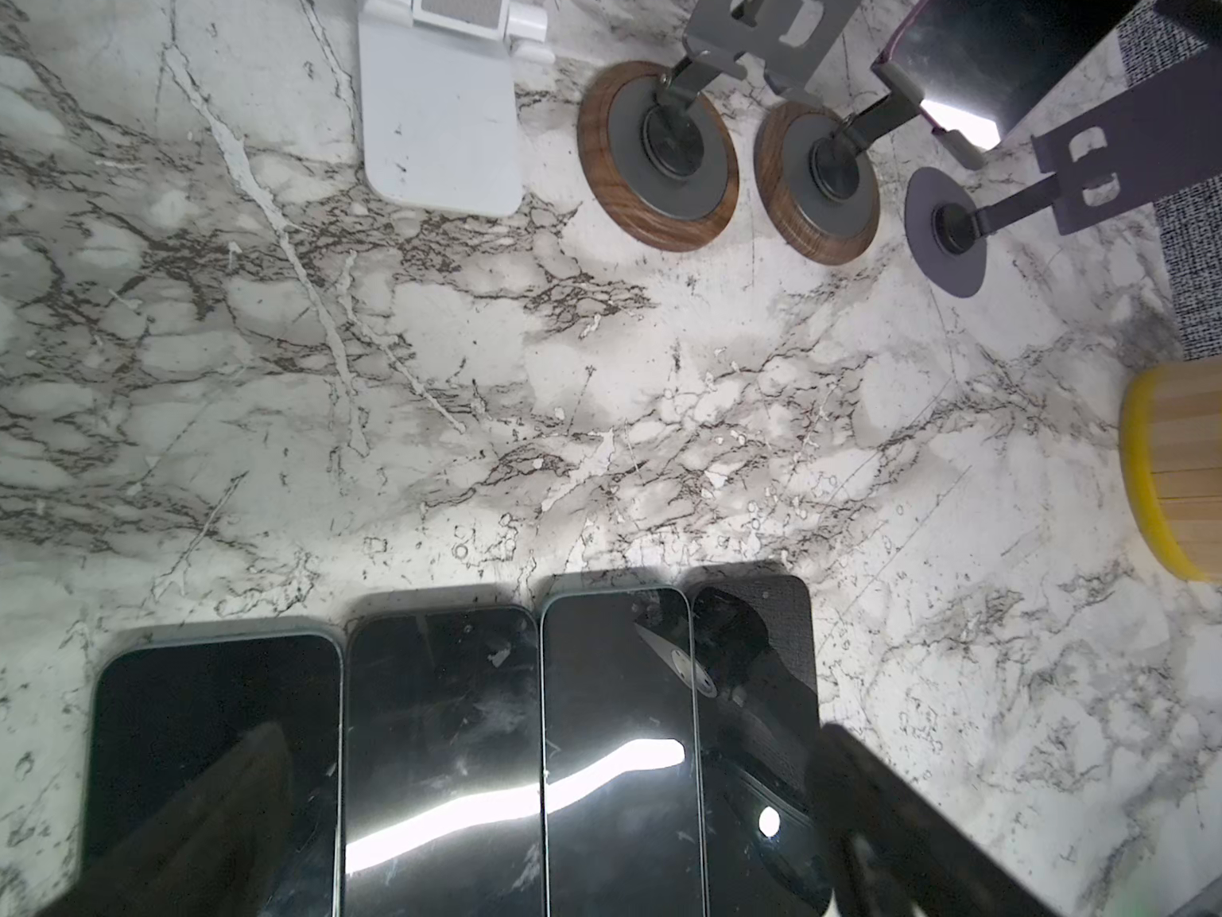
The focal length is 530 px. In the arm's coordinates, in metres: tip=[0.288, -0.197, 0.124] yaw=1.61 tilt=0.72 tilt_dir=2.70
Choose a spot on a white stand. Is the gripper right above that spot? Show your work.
White stand: at (436, 76)
Where the gripper would land: (424, 648)
Offset right in the picture: about -0.002 m
Offset up in the picture: about 0.219 m
Picture right, in the arm's axes = (cos(yaw), sin(yaw)) = (cos(1.61), sin(1.61)) = (-0.039, 0.999)
Picture up, in the arm's axes = (-sin(yaw), cos(yaw)) = (-0.999, -0.039)
Move = offset right * picture right + offset up * picture up = -0.002 * (-0.039, 0.999) + 0.219 * (-0.999, -0.039) = (-0.219, -0.011) m
Target = tip + move = (0.288, -0.197) + (-0.219, -0.011) = (0.069, -0.208) m
Length of the move = sqrt((-0.219)^2 + (-0.011)^2) = 0.219 m
Lined up (within 0.02 m)? 0.219 >= 0.02, so no
